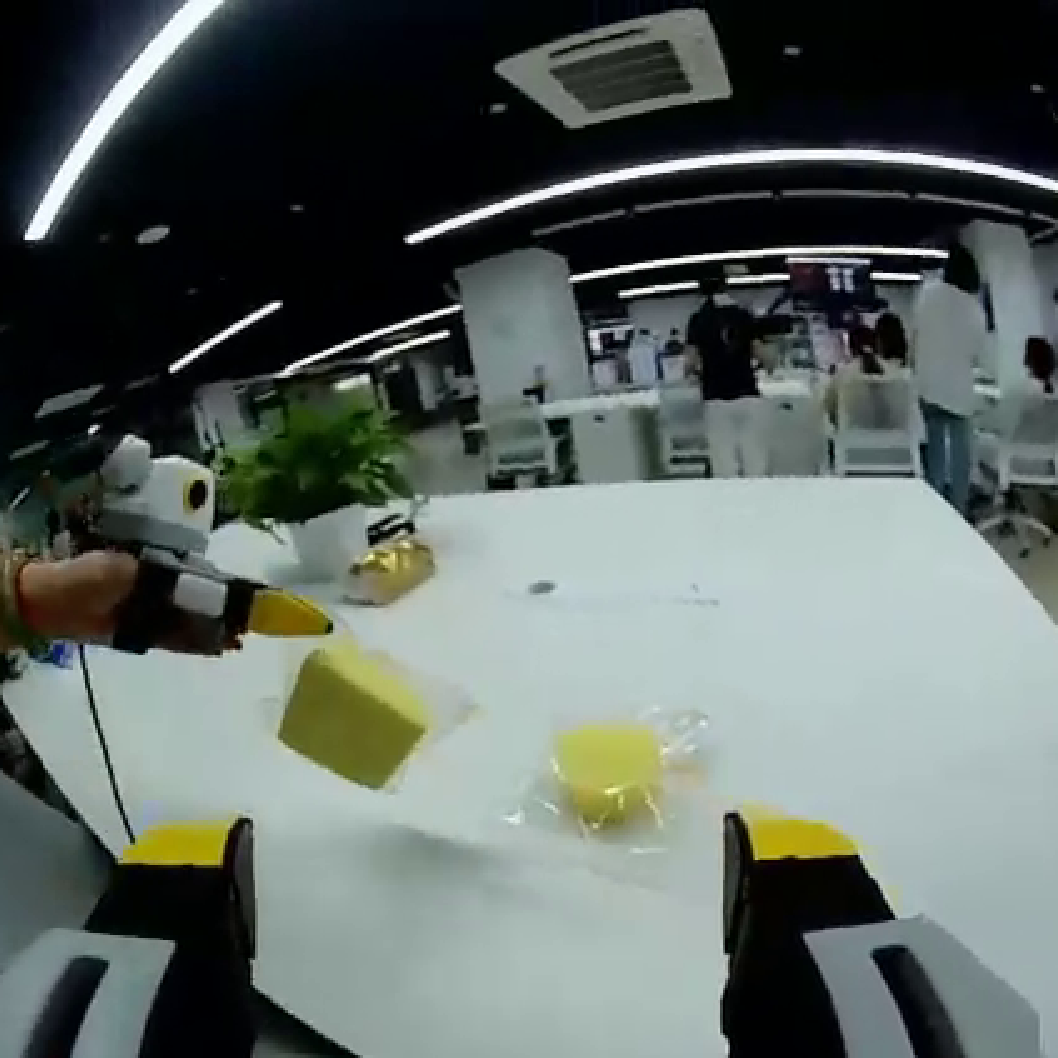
Let me check the distance from the potted plant at <308, 481> to the yellow silicone block at <358, 719>. I need it in inches. -> 26.7 inches
need width of the yellow silicone block at <358, 719>
I need it in inches. -> 3.2 inches
Estimate the camera's range to the yellow silicone block at <358, 719>. I need it in inches. -> 12.2 inches
